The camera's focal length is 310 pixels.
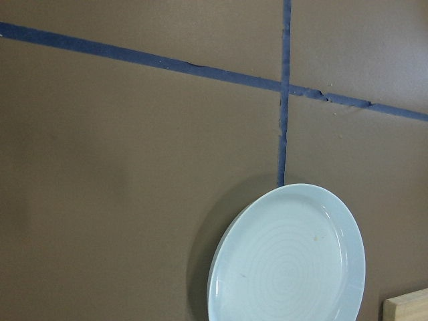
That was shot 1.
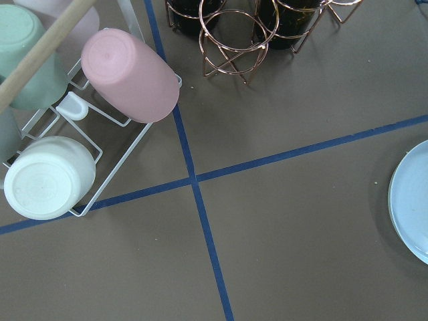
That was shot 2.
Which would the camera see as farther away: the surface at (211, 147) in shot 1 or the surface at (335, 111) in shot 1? the surface at (335, 111) in shot 1
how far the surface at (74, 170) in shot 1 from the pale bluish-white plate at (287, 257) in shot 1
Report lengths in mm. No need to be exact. 209 millimeters
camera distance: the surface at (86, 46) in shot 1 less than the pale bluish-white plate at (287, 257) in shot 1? yep
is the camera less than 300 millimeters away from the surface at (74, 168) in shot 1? yep
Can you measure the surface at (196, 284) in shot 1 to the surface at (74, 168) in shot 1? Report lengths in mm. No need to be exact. 137 millimeters
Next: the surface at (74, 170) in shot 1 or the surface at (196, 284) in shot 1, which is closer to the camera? the surface at (74, 170) in shot 1
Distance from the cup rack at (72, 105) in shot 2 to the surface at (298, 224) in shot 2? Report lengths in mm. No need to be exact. 311 millimeters
